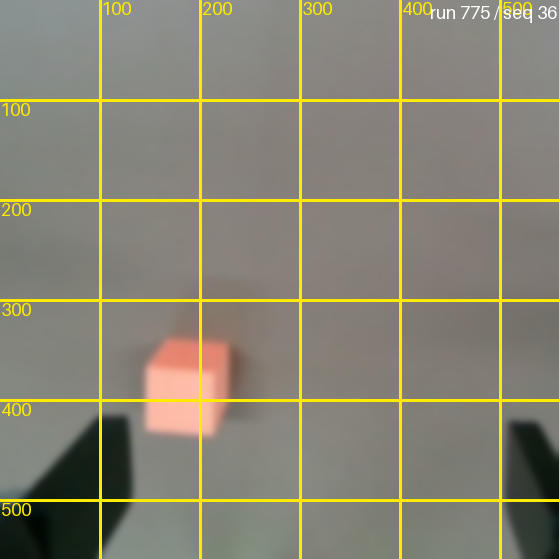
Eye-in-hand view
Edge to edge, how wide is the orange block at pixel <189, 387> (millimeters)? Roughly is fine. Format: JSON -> {"estimate_mm": 75}
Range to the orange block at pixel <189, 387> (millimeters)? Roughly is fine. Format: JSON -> {"estimate_mm": 559}
